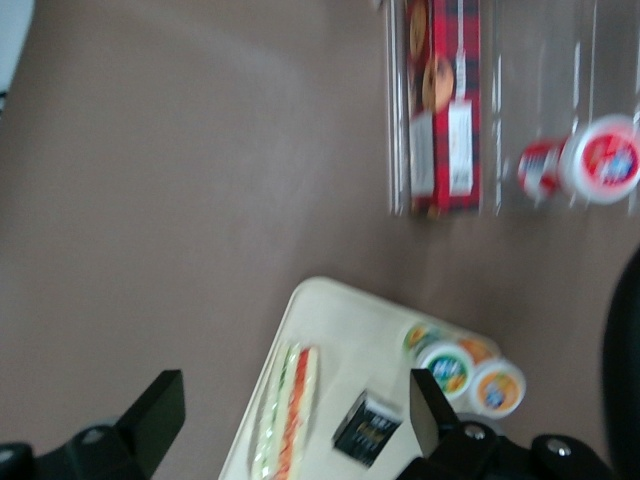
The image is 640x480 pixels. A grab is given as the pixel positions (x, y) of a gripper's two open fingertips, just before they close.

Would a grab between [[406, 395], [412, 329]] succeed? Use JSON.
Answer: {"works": false, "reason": "slips"}

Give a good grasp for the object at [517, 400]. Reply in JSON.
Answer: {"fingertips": [[446, 406], [478, 332]]}

